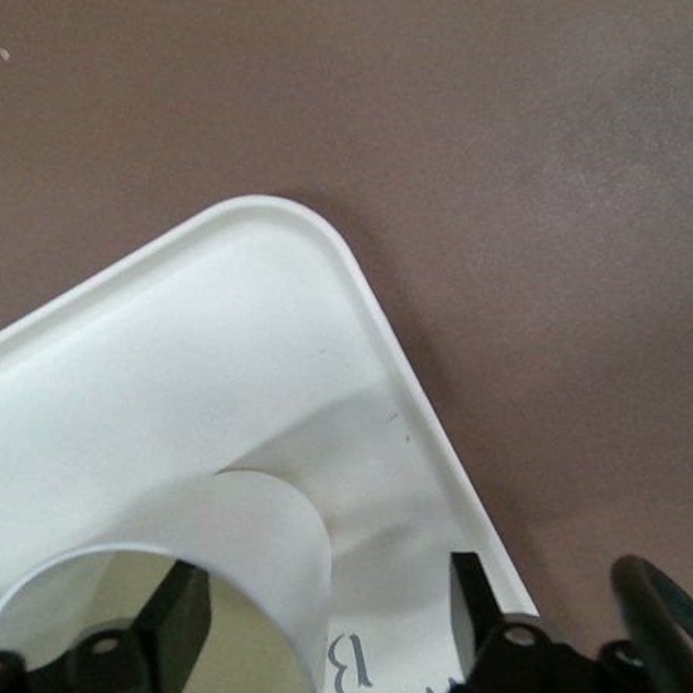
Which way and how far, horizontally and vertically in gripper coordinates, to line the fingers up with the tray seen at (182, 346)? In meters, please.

0.050 m left, 0.061 m up.

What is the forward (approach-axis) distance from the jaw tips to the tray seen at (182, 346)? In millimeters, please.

~38 mm.

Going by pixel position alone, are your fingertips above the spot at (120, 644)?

Yes.

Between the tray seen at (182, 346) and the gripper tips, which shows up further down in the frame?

The gripper tips.

